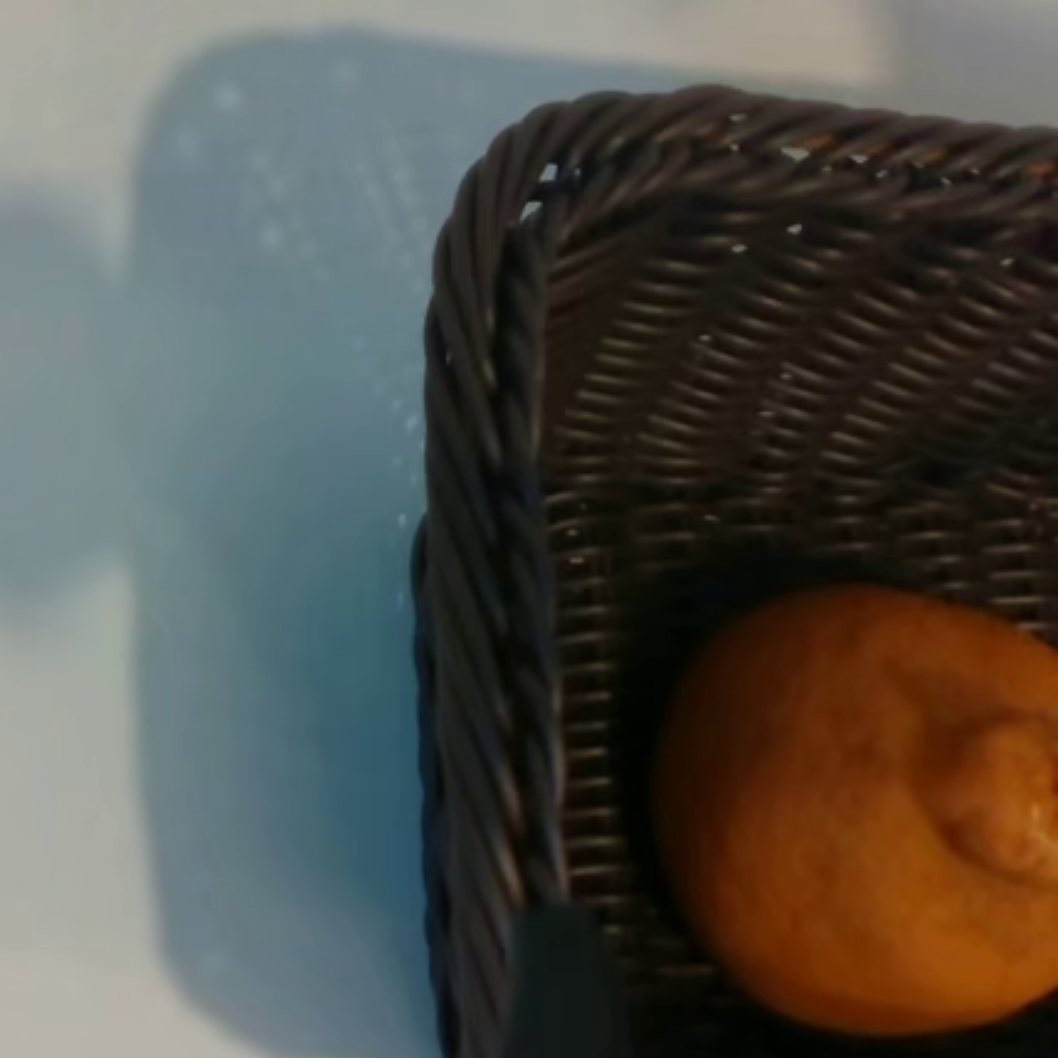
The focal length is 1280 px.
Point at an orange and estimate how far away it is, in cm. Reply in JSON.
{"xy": [898, 783], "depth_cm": 22.3}
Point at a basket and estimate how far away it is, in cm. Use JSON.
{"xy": [760, 346], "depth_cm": 24.6}
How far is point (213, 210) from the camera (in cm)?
27.7
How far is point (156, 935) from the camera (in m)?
0.25
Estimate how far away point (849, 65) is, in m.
0.34
